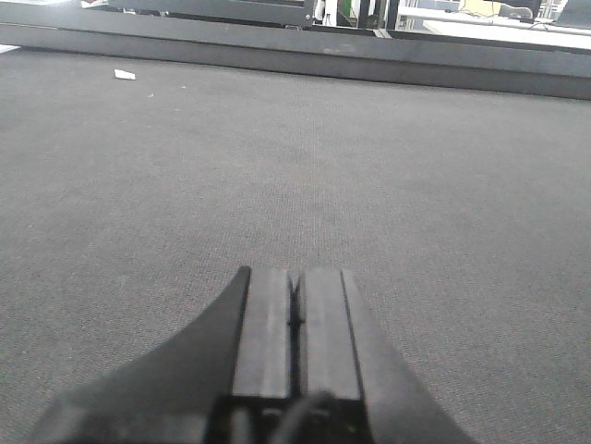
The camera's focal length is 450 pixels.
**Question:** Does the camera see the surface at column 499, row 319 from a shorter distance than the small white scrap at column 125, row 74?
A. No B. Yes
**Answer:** B

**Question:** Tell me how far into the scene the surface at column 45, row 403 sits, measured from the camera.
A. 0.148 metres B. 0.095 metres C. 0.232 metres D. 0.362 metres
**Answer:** C

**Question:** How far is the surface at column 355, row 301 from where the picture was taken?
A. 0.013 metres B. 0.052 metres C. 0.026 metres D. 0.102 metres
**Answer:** D

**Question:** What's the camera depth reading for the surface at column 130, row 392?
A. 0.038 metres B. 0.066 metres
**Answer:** B

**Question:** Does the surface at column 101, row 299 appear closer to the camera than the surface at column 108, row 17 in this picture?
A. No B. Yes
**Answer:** B

